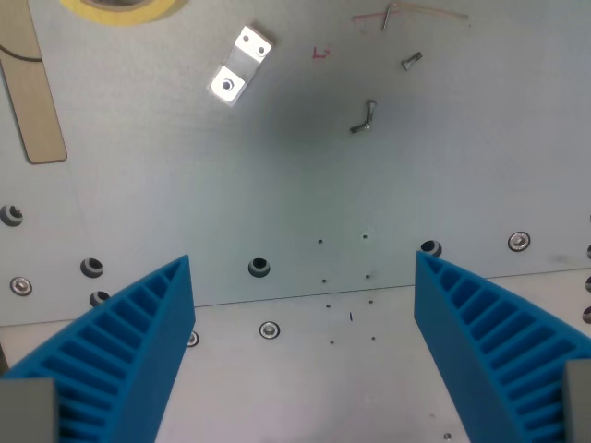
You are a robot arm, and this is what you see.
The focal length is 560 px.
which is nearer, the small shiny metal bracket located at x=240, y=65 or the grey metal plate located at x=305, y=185 the small shiny metal bracket
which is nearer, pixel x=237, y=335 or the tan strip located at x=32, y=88 the tan strip located at x=32, y=88
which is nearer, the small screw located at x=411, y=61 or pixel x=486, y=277 the small screw located at x=411, y=61
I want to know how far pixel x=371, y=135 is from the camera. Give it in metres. 0.412 metres
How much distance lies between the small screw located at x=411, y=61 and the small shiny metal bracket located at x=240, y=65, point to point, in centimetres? 12.0 centimetres
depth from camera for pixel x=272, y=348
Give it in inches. 18.9 inches
